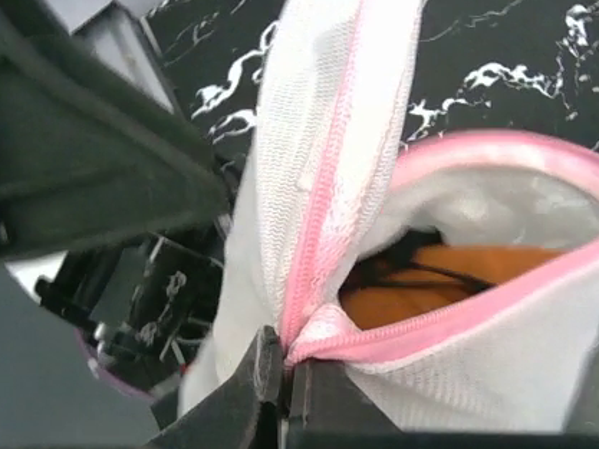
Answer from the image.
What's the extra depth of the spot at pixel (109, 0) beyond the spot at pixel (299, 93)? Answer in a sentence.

The distance from the camera to the spot at pixel (109, 0) exceeds that to the spot at pixel (299, 93) by 45.6 cm.

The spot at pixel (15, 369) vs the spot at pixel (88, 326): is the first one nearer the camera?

No

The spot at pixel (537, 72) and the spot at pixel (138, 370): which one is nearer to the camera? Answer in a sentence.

For the spot at pixel (537, 72) versus the spot at pixel (138, 370), closer to the camera is the spot at pixel (138, 370).

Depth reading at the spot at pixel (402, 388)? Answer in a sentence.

The spot at pixel (402, 388) is at a depth of 12.8 cm.

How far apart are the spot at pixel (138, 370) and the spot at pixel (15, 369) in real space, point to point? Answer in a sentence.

The estimated distance from the spot at pixel (15, 369) to the spot at pixel (138, 370) is 22.2 cm.

